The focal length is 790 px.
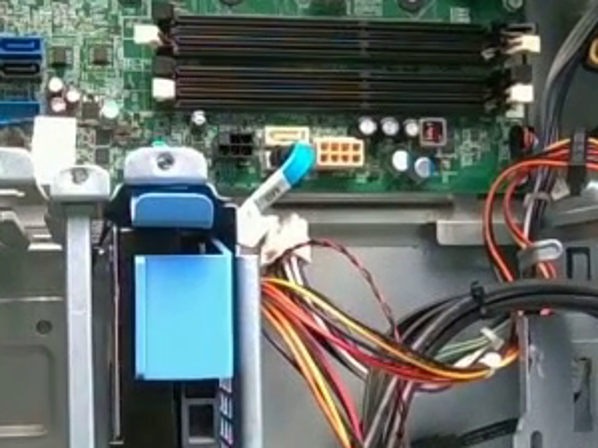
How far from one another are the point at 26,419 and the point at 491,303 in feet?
0.59

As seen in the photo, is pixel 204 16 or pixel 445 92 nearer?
pixel 204 16

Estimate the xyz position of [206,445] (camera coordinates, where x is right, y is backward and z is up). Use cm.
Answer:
(-2.0, -16.5, -4.7)

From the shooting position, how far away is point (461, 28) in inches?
13.18

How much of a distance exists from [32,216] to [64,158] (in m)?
0.03

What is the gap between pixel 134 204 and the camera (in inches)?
6.26

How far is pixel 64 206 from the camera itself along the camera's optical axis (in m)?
0.16

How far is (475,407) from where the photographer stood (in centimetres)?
34.1

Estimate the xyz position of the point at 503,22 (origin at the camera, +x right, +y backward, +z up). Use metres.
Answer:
(0.082, -0.344, 0.082)

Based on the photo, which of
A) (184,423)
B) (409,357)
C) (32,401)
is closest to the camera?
(184,423)

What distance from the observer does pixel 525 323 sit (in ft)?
0.95

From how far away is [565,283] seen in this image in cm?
27.9

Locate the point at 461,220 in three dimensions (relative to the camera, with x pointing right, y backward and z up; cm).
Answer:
(6.6, -34.4, 0.1)

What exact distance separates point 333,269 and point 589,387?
0.10 metres

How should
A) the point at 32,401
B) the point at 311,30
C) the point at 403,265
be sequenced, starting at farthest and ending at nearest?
the point at 403,265, the point at 311,30, the point at 32,401

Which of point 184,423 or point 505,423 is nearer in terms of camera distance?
point 184,423

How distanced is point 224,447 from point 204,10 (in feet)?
0.64

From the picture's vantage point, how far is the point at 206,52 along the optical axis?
30.5 cm

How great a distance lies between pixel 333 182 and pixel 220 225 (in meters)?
0.16

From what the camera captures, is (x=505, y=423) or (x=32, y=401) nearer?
(x=32, y=401)

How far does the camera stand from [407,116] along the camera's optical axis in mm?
328

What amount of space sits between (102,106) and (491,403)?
20.1cm

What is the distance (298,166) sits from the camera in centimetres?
26.9
